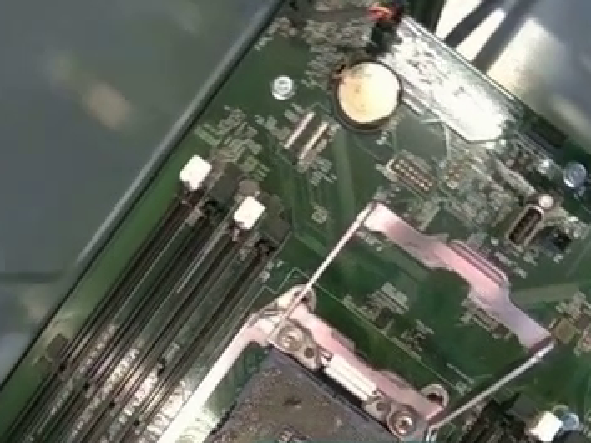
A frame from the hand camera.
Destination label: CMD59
Which is more close to camera, the spot at pixel column 424, row 144 or the spot at pixel column 209, row 17? Answer in a sentence. The spot at pixel column 424, row 144 and the spot at pixel column 209, row 17 differ in depth, and the closer of them is the spot at pixel column 209, row 17.
What's the camera depth reading for the spot at pixel column 45, row 169? Answer in a sentence. Seen from the camera, the spot at pixel column 45, row 169 lies at a depth of 154 millimeters.
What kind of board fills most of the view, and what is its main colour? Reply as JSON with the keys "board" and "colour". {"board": "circuit board", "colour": "green"}
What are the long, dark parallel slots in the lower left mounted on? The green circuit board
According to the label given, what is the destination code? The destination code is CMD59.
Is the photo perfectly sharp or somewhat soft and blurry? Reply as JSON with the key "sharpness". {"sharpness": "somewhat soft and blurry"}
How far is the thin silver cpu cover located at column 446, row 244 from me, looking through this camera? Answer in a sentence. Judging by eye, the thin silver cpu cover located at column 446, row 244 is 220 millimeters from the camera.
Which is nearer to us in this shot, the spot at pixel column 109, row 49 or the spot at pixel column 291, row 361? Answer in a sentence. Between the spot at pixel column 109, row 49 and the spot at pixel column 291, row 361, the one that comes first in depth is the spot at pixel column 109, row 49.
